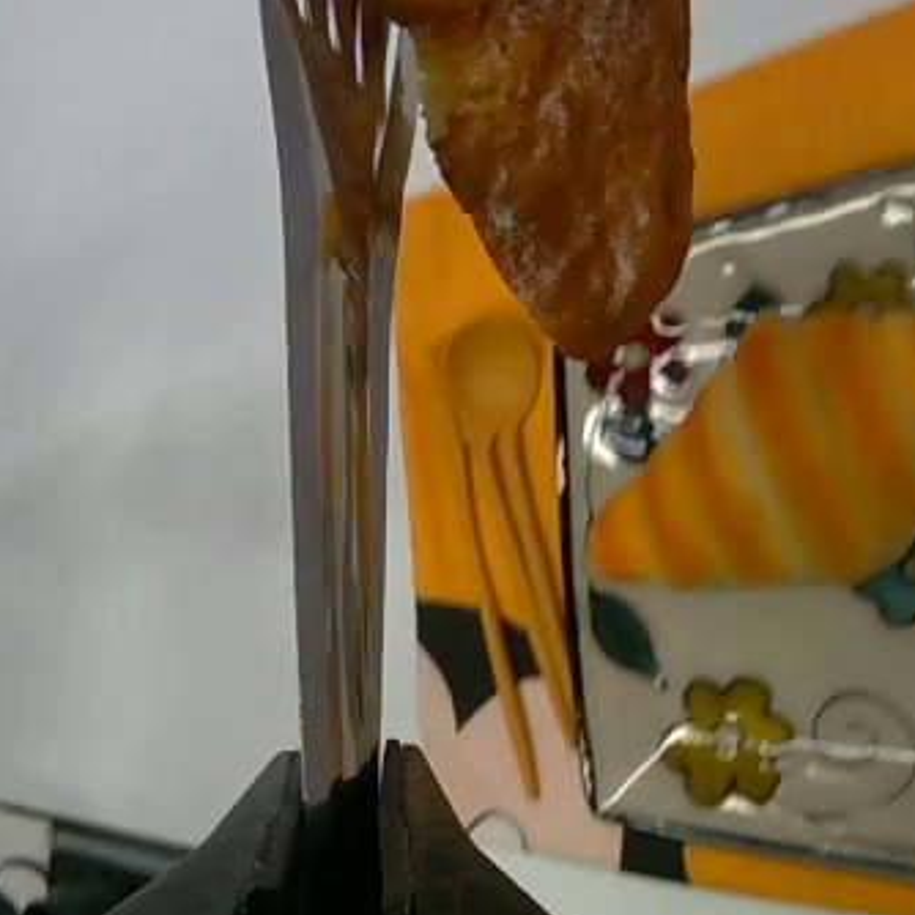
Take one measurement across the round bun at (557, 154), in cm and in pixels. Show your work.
Actual span ~ 3.3 cm
Edge pixels: (438, 157), (690, 152)
Span in the image = sqrt((690 - 438)**2 + (157 - 152)**2) = 252 px
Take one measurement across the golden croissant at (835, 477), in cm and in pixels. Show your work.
Actual span ~ 7.8 cm
Edge pixels: (833, 313), (837, 581)
Span in the image = sqrt((837 - 833)**2 + (581 - 313)**2) = 268 px
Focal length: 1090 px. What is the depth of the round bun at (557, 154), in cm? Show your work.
Distance = focal length * actual span / span in the image = 1090 * 3.3 / 252 = 14.3 cm
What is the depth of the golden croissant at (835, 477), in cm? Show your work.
Distance = focal length * actual span / span in the image = 1090 * 7.8 / 268 = 31.7 cm
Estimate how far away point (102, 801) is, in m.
0.735
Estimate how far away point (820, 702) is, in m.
0.355
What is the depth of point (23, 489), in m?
0.757
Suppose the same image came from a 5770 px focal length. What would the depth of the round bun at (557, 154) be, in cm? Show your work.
Distance = focal length * actual span / span in the image = 5770 * 3.3 / 252 = 75.6 cm
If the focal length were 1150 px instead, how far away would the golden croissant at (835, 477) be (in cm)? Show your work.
Distance = focal length * actual span / span in the image = 1150 * 7.8 / 268 = 33.5 cm
